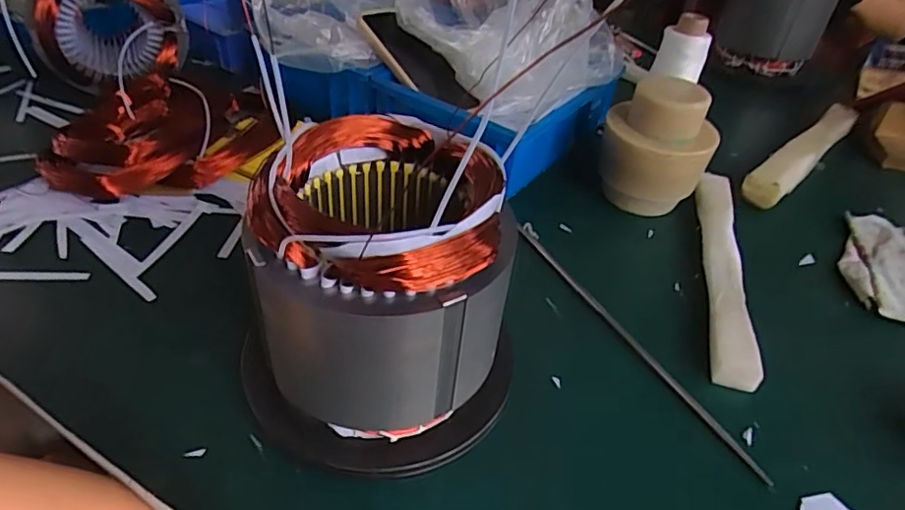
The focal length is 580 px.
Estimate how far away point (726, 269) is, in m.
0.541
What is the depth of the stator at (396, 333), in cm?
36.0
